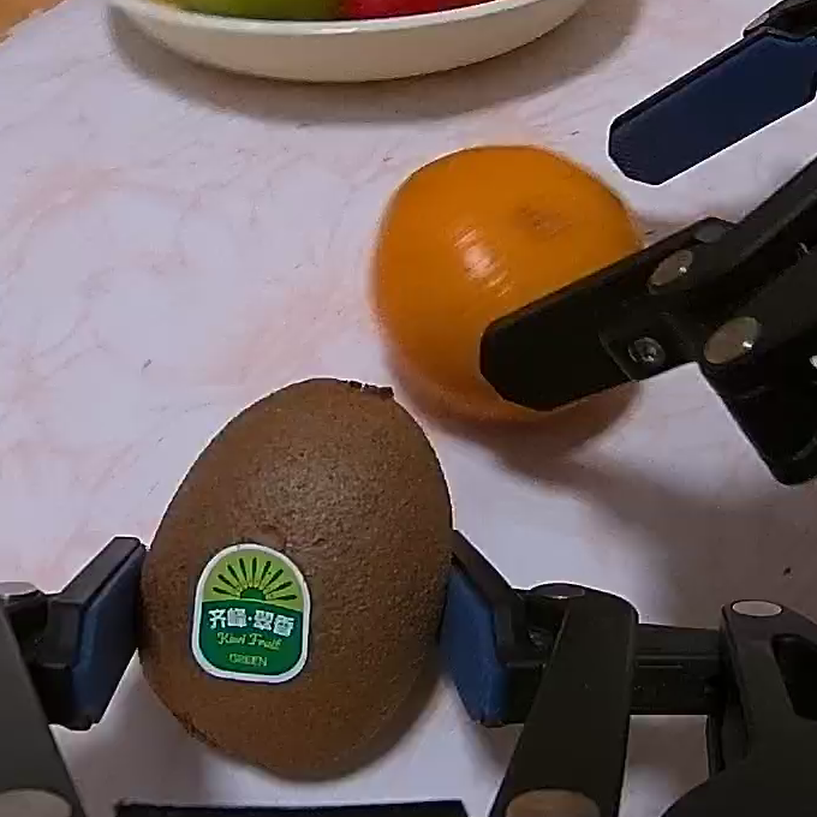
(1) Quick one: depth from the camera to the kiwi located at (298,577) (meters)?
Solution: 0.123 m
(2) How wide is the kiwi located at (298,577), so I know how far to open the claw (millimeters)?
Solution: 45 mm
